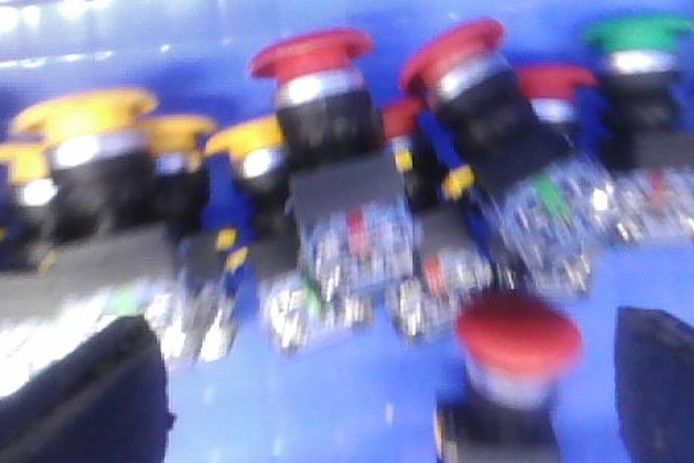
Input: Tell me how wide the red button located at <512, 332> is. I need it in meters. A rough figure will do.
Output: About 0.04 m.
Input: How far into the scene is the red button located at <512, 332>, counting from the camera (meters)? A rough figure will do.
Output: I'd say 0.22 m.
